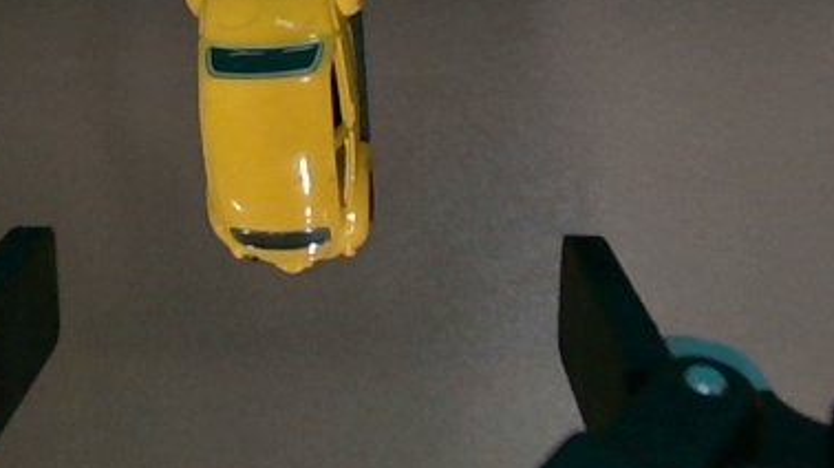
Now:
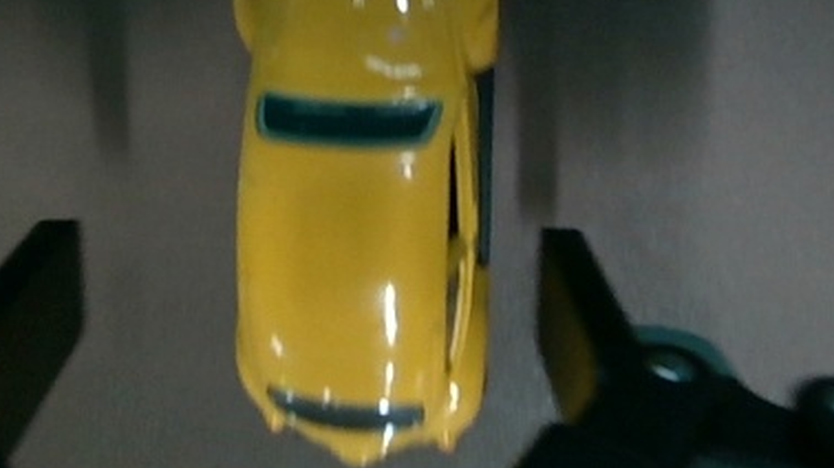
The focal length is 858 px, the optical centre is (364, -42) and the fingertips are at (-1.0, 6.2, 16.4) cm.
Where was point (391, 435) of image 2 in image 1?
[313, 250]
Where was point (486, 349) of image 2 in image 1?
[371, 193]
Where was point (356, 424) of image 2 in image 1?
[290, 246]
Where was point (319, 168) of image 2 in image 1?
[250, 91]
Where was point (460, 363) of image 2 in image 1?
[351, 202]
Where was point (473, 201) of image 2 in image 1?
[351, 101]
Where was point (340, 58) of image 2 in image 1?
[256, 19]
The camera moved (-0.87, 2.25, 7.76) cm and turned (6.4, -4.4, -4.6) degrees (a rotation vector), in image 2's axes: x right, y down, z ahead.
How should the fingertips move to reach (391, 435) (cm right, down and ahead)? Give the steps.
Same point in image 1: (313, 250)
Lens distortion: small
Without the rotation = (313, 250) rotated by (-6.4, 4.4, 4.6) degrees = (350, 358)
Parallax in y = 358 - 435 = -77 px
Pixels from centre = 358 - (-42) = 400 px
Depth = (focal length * move down - pixels from centre * move ahead) / parallax = (858 * 2.25 - 400 * 7.76) / (-77) = (1930.5 - 3104) / (-77) = -1173.5 / (-77) = 15.2 cm
Right of the camera = (x - centre x) * depth / focal length = (391 - 364) * 15.2 / 858 = 0.5 cm
Down from the camera = (y - centre y) * depth / focal length = (435 - (-42)) * 15.2 / 858 = 8.5 cm
From the fingertips = (right, down, depth) - fingertips = (0.5, 8.5, 15.2) - (-1.0, 6.2, 16.4) = (1.5, 2.3, -1.2) cm
Would the fingertips close on that exact spot? no
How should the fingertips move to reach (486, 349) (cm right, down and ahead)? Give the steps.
Same point in image 1: (371, 193)
Lens distortion: small
Without the rotation = (371, 193) rotated by (-6.4, 4.4, 4.6) degrees = (415, 303)
Parallax in x = 415 - 486 = -71 px
Pixels from centre = 415 - 364 = 51 px
Depth = (focal length * move right - pixels from centre * move ahead) / parallax = (858 * (-0.87) - 51 * 7.76) / (-71) = (-746.46 - 395.76) / (-71) = -1142.22 / (-71) = 16.1 cm
Right of the camera = (x - centre x) * depth / focal length = (486 - 364) * 16.1 / 858 = 2.3 cm
Down from the camera = (y - centre y) * depth / focal length = (349 - (-42)) * 16.1 / 858 = 7.3 cm
From the fingertips = (right, down, depth) - fingertips = (2.3, 7.3, 16.1) - (-1.0, 6.2, 16.4) = (3.3, 1.1, -0.3) cm
Would the fingertips close on that exact spot? maybe
